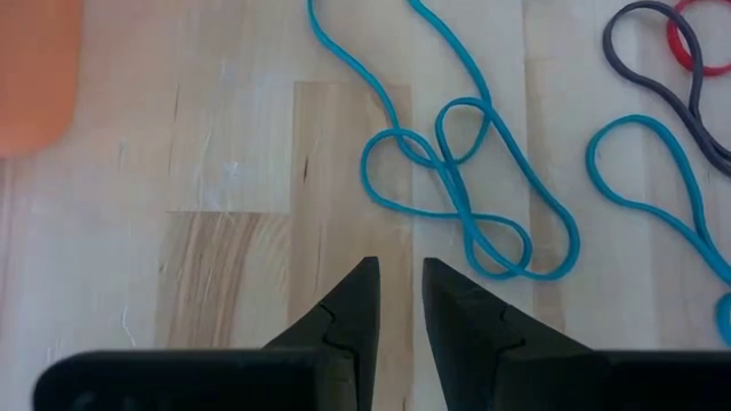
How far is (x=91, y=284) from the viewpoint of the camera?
12.3 cm

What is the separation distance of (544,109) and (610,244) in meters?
0.056

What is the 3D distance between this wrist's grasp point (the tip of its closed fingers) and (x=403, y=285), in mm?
22

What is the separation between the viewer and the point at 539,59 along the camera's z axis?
141mm

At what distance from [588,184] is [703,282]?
0.185 feet

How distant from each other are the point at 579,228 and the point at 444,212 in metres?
0.051

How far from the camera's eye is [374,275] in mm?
92

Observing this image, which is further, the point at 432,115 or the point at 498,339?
the point at 432,115

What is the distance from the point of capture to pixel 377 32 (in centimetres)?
13.8

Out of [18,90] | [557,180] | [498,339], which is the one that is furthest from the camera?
[557,180]

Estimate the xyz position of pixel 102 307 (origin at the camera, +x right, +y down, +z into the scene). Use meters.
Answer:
(-0.089, 0.033, 0.122)

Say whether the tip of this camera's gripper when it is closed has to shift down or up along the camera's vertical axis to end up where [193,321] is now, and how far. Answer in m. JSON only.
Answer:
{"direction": "down", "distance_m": 0.019}

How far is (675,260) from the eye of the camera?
13.7cm

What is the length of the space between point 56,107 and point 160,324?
0.080m

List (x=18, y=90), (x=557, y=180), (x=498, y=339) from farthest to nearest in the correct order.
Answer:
(x=557, y=180)
(x=18, y=90)
(x=498, y=339)

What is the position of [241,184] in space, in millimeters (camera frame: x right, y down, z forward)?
(-44, -9, 129)

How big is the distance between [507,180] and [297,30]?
0.095 metres

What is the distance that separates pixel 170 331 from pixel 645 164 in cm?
18.3

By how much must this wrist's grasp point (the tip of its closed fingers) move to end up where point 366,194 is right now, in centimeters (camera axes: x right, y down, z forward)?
(-1.1, -2.4, 2.2)

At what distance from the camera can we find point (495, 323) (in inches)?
2.63

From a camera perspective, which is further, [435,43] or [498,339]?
[435,43]

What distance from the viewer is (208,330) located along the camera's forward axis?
0.124 metres

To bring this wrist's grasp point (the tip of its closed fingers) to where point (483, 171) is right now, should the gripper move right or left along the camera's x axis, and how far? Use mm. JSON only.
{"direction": "right", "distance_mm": 32}

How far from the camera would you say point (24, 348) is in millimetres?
120

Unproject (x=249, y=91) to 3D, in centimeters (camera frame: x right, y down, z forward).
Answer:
(-4.3, -4.2, 13.3)

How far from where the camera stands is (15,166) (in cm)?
12.5
